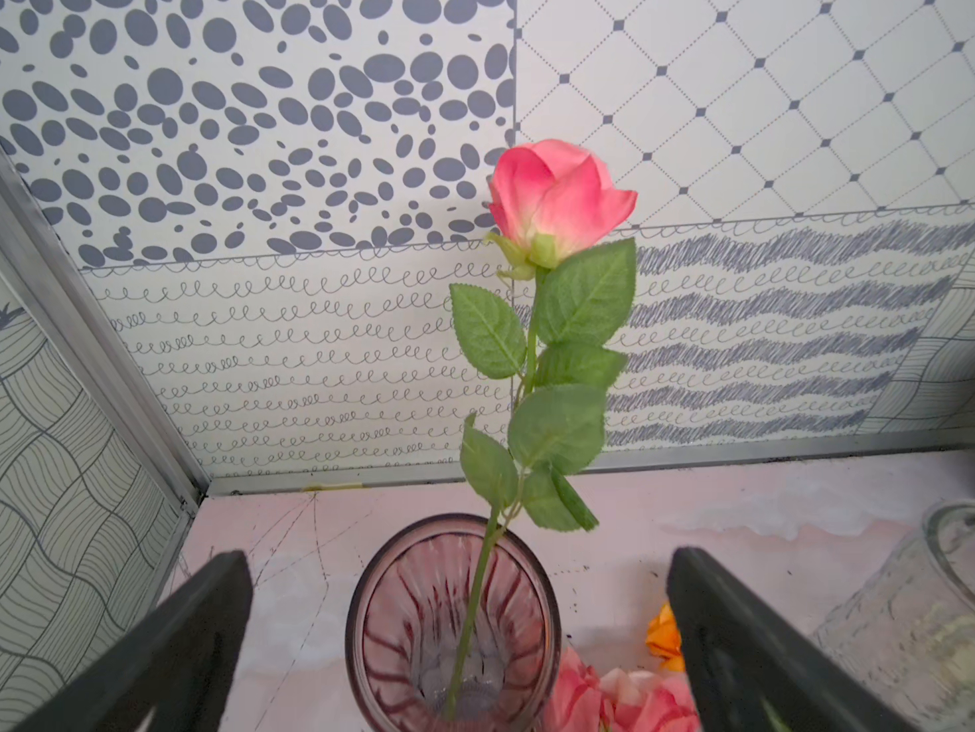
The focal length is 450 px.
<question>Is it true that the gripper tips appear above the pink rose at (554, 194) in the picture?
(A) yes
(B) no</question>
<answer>(B) no</answer>
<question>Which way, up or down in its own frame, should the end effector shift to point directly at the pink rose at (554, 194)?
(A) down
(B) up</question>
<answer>(B) up</answer>
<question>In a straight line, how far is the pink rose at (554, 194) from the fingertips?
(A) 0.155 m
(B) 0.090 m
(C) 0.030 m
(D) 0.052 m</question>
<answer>(A) 0.155 m</answer>
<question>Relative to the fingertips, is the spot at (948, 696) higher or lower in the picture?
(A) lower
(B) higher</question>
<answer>(A) lower</answer>
